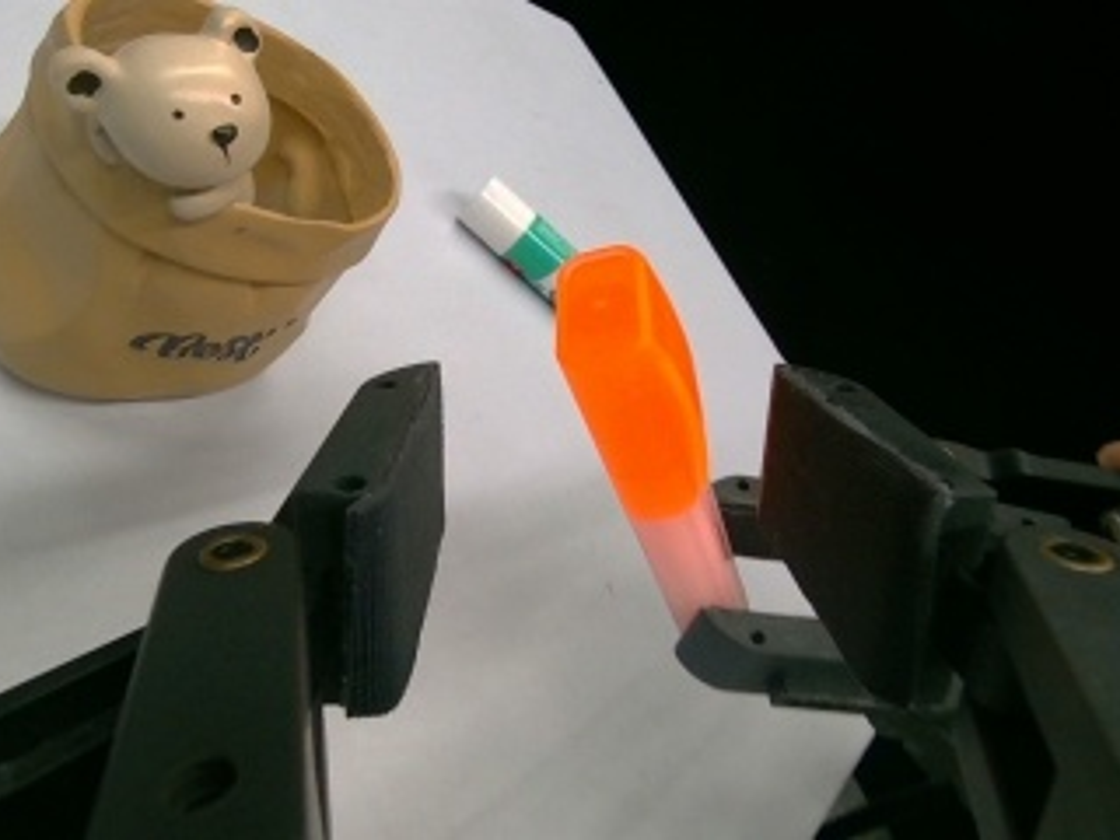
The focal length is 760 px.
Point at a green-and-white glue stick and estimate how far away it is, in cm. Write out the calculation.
Position in the image: (519, 239)
Edge pixels: (498, 254), (535, 212)
Size in pixels = √((535 − 498)² + (254 − 212)²) = 56 px
Real size ≈ 2.4 cm
Depth = focal length × real size / size in pixels = 760 × 2.4 / 56 = 32.6 cm
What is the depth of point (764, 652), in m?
0.150
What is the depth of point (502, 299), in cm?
33.4
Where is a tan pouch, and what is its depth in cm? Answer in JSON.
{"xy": [162, 264], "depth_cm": 15.6}
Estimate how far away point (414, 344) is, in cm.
28.3
